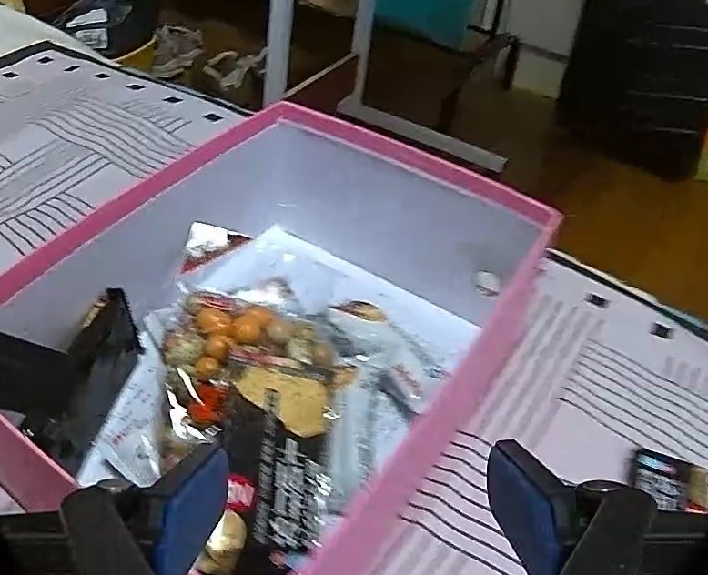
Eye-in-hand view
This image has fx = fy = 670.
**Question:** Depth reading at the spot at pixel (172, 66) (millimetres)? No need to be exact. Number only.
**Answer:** 1541

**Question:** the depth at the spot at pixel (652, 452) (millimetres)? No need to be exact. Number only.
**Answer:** 372

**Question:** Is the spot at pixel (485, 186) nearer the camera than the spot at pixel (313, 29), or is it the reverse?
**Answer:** spot at pixel (485, 186)

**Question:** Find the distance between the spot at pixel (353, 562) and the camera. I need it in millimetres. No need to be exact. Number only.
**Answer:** 273

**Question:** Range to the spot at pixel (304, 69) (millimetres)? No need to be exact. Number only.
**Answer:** 1481

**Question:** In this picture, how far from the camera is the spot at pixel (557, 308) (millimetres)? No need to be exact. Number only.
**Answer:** 487

